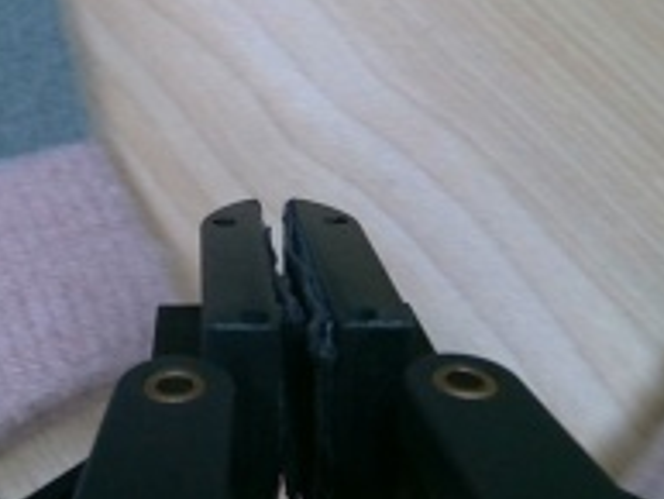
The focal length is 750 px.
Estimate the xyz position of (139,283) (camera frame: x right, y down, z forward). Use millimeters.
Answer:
(-41, 7, 155)

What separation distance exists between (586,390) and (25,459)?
0.116m

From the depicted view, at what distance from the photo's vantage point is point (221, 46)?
0.577 feet

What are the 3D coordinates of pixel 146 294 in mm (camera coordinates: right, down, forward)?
(-39, 9, 154)

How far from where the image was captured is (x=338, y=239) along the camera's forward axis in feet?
0.317

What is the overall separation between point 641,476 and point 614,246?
0.048 m

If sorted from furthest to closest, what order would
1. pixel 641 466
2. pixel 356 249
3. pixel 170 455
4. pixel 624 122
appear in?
1. pixel 624 122
2. pixel 641 466
3. pixel 356 249
4. pixel 170 455

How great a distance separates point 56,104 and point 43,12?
26 mm

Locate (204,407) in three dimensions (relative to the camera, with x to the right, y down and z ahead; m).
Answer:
(-0.011, 0.014, 0.067)

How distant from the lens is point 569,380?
0.167m

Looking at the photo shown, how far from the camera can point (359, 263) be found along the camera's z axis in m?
0.091

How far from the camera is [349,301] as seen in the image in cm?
8.2

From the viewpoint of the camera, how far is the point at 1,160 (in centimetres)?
15.8

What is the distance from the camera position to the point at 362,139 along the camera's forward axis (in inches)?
6.88

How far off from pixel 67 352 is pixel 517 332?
0.095 meters

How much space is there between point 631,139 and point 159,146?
109 mm

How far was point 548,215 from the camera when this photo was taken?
0.177m

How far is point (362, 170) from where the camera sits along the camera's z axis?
172 millimetres

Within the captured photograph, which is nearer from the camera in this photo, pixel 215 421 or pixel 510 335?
pixel 215 421

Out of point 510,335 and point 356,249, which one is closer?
point 356,249

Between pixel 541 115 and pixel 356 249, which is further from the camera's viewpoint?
pixel 541 115

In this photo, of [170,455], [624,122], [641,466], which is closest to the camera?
[170,455]

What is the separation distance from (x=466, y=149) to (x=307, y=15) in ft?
0.164
